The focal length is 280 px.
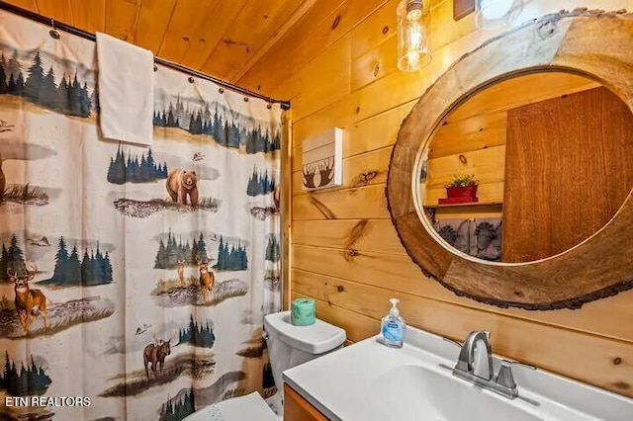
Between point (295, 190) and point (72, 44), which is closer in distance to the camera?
point (72, 44)

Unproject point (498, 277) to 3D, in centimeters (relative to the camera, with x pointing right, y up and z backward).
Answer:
(48, -18, -73)

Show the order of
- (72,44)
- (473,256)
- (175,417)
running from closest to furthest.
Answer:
(473,256)
(72,44)
(175,417)

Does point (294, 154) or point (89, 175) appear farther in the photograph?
point (294, 154)

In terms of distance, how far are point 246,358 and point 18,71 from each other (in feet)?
4.82

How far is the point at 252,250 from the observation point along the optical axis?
1463mm

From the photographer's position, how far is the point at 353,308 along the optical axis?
1165 millimetres

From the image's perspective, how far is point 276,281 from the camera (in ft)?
5.10

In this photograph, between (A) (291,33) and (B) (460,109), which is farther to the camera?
(A) (291,33)

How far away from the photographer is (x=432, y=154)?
921 mm

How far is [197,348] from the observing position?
129 centimetres

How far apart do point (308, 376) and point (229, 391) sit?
89cm

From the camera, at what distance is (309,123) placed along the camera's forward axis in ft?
4.79

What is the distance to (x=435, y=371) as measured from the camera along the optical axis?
0.77 m

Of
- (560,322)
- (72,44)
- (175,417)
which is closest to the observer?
(560,322)

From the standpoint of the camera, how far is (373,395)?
0.69 m

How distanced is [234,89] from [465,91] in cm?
107

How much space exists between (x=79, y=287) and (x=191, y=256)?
0.40m

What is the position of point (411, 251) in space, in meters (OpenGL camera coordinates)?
(0.32, -0.14, -0.93)

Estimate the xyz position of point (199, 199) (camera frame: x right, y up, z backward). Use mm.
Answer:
(-541, 52, -1284)

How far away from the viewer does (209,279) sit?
1.32 meters

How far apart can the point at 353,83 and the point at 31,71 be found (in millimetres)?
1149

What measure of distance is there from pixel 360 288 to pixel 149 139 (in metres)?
1.06
